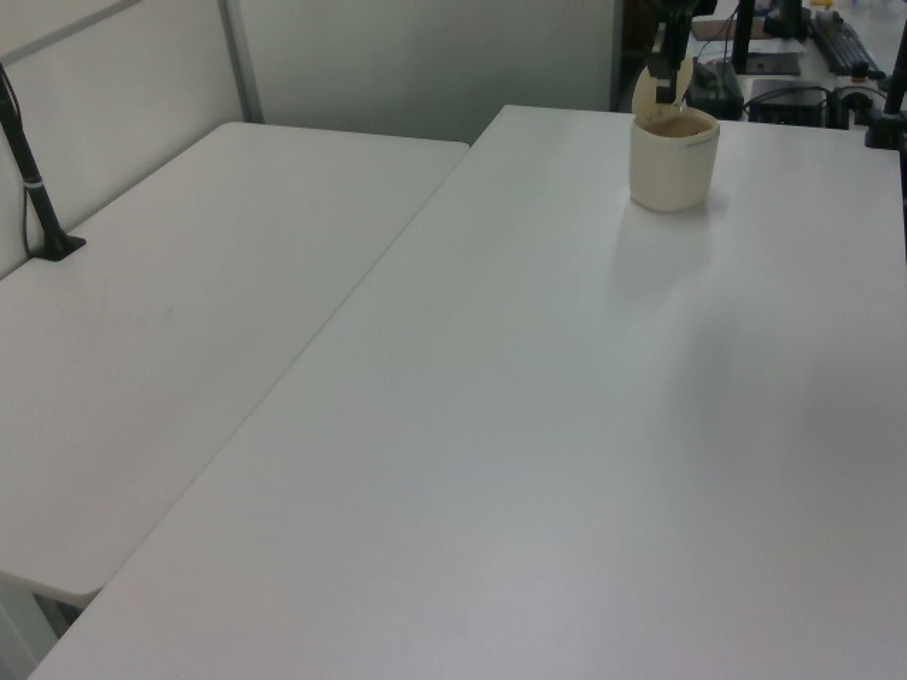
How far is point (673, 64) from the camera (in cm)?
105.5
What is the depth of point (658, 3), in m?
1.00
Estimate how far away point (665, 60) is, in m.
1.01
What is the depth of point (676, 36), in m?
1.03
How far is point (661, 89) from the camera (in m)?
1.08
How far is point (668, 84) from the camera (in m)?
1.07
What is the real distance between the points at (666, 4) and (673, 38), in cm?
4.5
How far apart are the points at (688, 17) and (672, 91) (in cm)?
8.9
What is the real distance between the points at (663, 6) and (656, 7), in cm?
0.9
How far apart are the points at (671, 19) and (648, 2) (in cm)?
3.3
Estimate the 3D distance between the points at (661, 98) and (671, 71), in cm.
5.4
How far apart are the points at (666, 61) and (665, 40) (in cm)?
2.5
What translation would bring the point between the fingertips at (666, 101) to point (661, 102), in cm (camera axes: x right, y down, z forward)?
-0.8, 0.3, -0.3
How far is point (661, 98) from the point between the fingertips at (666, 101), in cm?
1.8
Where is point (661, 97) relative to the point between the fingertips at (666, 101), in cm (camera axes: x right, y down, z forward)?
-1.1, -0.1, -1.5
